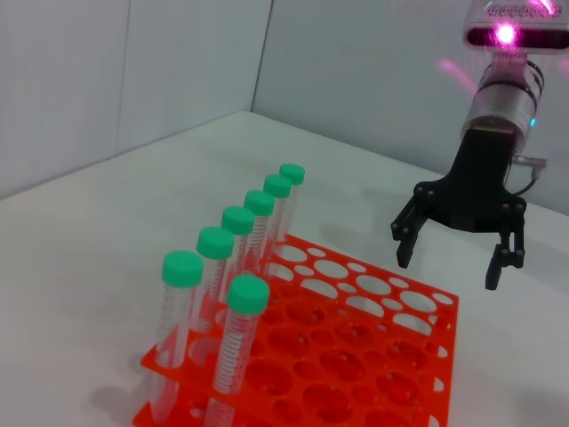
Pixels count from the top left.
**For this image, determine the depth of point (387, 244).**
The camera is 63.0 cm from point (387, 244).

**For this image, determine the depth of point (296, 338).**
The camera is 36.1 cm from point (296, 338).

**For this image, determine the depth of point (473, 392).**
The camera is 42.7 cm from point (473, 392).

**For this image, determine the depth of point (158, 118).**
The camera is 74.1 cm from point (158, 118).

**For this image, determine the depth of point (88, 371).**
The camera is 35.8 cm from point (88, 371).

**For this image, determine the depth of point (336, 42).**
The camera is 92.6 cm from point (336, 42).

